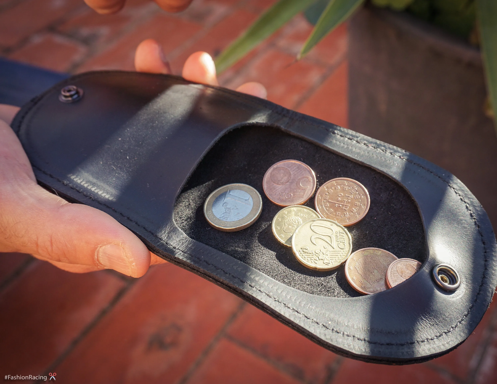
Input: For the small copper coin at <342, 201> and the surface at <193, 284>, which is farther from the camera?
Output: surface at <193, 284>
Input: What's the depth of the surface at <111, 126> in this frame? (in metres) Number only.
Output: 0.258
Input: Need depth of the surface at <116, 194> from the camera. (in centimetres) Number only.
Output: 24.0
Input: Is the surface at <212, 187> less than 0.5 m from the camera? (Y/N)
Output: Y
